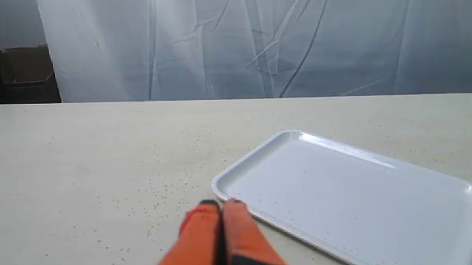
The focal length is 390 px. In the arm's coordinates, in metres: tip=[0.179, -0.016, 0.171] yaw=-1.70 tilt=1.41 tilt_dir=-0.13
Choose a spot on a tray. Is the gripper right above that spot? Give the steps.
Tray: at (362, 204)
Going straight down, the gripper lands: below the image
Error right in the image ≈ 0.152 m
Error up in the image ≈ 0.234 m
Image right, in the arm's axes = (cos(yaw), sin(yaw)) = (cos(-1.70), sin(-1.70)) = (-0.129, -0.992)
Image up, in the arm's axes = (-sin(yaw), cos(yaw)) = (0.992, -0.129)
Move = error right · image right + error up · image up = 0.152 · (-0.129, -0.992) + 0.234 · (0.992, -0.129) = (0.213, -0.181) m
Target = tip + move = (0.179, -0.016) + (0.213, -0.181) = (0.392, -0.197) m
Length of the move = √(0.213² + (-0.181)²) = 0.280 m
Lined up (within 0.02 m)? 0.280 ≥ 0.02, so no
